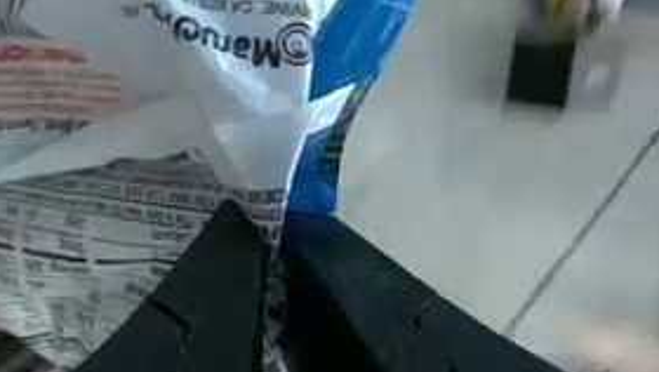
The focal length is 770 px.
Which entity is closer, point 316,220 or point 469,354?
point 469,354

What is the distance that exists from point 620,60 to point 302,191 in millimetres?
3659

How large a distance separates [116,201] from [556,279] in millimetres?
3856

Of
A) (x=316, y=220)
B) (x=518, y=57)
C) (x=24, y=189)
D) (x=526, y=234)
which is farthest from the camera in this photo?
(x=526, y=234)

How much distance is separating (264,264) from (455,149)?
8.868ft

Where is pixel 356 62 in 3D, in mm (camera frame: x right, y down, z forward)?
(3, -17, 104)

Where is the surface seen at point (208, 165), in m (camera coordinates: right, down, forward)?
(-0.017, -0.003, 0.107)

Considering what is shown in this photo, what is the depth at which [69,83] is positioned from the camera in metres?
0.112

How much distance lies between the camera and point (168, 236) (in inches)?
4.55

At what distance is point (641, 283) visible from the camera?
4484mm

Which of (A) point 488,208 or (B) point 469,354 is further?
(A) point 488,208

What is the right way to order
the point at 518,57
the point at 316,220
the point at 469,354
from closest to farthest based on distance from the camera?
the point at 469,354
the point at 316,220
the point at 518,57

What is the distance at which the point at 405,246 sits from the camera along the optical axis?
2.622 m

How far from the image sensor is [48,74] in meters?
0.113

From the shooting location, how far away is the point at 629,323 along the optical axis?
177.08 inches

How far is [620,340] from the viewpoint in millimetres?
4478

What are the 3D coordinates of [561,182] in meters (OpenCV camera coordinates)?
(1.004, -0.026, 3.603)

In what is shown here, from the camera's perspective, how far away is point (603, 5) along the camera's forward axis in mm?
3023

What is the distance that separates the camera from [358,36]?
0.104 meters

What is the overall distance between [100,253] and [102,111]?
2.4cm

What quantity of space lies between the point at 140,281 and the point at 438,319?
0.060 meters

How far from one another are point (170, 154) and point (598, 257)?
4.199 meters

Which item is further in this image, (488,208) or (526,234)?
(526,234)
